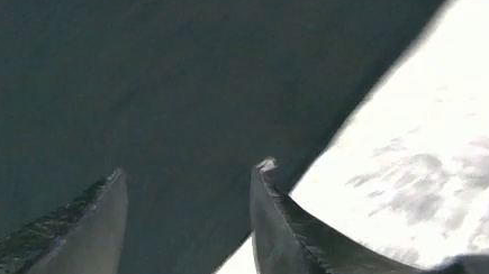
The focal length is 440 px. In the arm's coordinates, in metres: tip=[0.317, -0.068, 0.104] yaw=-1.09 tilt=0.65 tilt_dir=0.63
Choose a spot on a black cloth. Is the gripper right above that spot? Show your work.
Black cloth: pixel (52, 23)
Going straight down, the gripper lands at: (212, 123)
Gap right in the image ≈ -0.086 m
Gap up in the image ≈ 0.053 m
Image right, in the arm's axes = (cos(yaw), sin(yaw)) = (cos(-1.09), sin(-1.09)) = (0.462, -0.887)
Image up, in the arm's axes = (-sin(yaw), cos(yaw)) = (0.887, 0.462)
Move = gap right × image right + gap up × image up = -0.086 × (0.462, -0.887) + 0.053 × (0.887, 0.462) = (0.007, 0.101) m
New position = tip + move = (0.317, -0.068) + (0.007, 0.101) = (0.324, 0.033) m
Length of the move = √(0.007² + 0.101²) = 0.101 m
Lined up (within 0.02 m)? 0.101 ≥ 0.02, so no
